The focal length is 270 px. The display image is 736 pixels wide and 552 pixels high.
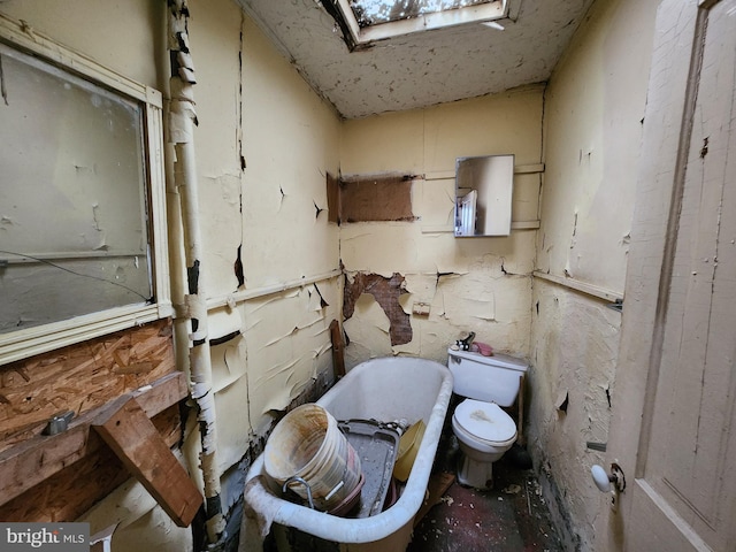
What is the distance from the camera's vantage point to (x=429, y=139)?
206cm

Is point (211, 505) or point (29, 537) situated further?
point (211, 505)

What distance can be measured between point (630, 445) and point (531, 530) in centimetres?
124

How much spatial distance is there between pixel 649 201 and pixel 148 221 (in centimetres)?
131

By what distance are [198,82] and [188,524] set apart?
152 centimetres

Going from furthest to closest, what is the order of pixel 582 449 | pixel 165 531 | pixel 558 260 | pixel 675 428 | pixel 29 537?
pixel 558 260, pixel 582 449, pixel 165 531, pixel 29 537, pixel 675 428

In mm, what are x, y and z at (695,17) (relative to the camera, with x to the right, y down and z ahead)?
(586, -462, 486)

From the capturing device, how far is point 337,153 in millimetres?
2203

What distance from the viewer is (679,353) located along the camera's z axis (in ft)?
1.63

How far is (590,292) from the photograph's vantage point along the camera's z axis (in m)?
1.12

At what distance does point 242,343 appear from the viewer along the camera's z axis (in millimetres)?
1248

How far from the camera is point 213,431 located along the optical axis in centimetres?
99

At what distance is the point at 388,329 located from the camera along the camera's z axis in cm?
228

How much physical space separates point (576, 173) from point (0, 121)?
1.99 metres

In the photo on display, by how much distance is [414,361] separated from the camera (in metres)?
2.08

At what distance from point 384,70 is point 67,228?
1.69 m

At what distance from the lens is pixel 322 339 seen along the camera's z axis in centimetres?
205

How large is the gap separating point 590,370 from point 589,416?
19cm

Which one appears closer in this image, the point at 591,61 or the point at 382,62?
the point at 591,61

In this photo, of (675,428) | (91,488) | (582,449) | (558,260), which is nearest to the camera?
(675,428)

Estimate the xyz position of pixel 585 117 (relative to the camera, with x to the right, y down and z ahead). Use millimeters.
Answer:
(1017, -738, 1267)

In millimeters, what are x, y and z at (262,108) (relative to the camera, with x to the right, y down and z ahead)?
(-522, -831, 1347)

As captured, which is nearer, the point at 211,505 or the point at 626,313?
the point at 626,313
